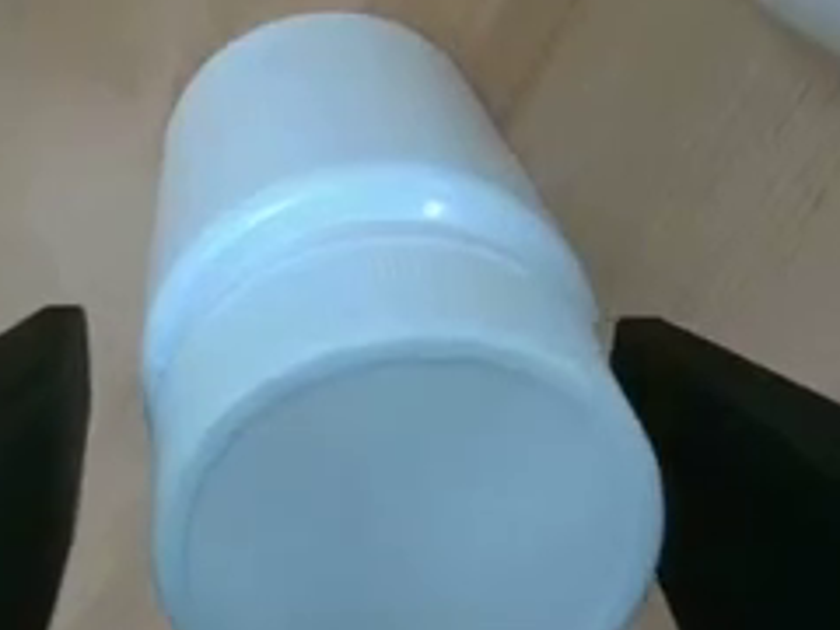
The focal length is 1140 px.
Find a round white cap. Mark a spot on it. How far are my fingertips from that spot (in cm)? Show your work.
Where the fingertips would meet: pixel (368, 376), depth ≈ 11.0 cm
Round white cap: pixel (407, 505), depth ≈ 7.4 cm
Ahead = object depth − fingertip depth = 7.4 − 11.0 = -3.6 cm
Right of the fingertips ≈ -0.1 cm
Down from the fingertips ≈ 0.2 cm
Total distance = √(ahead² + right² + down²) = √((-3.6)² + (-0.1)² + 0.2²) = 3.6 cm
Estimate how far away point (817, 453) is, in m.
0.076
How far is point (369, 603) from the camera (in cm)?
7.7
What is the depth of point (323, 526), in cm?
7.4
